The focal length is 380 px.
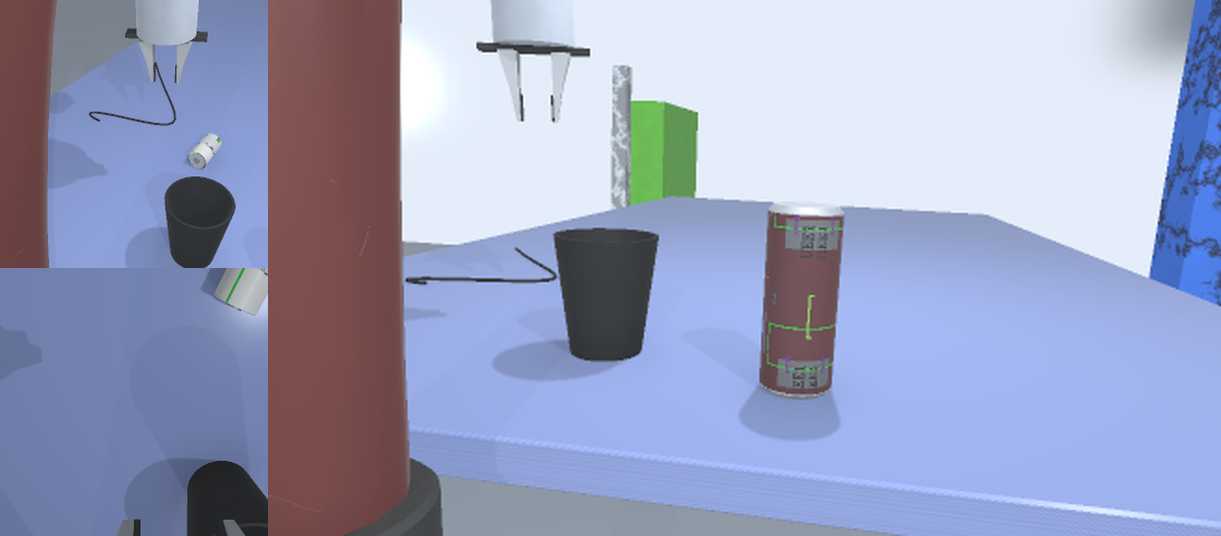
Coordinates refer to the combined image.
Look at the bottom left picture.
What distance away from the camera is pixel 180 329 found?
290 mm

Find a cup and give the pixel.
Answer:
(248, 508)

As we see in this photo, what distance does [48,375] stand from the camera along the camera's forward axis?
30.5 cm

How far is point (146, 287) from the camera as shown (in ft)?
0.92

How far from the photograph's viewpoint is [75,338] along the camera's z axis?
0.29m

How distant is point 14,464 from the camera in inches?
13.25
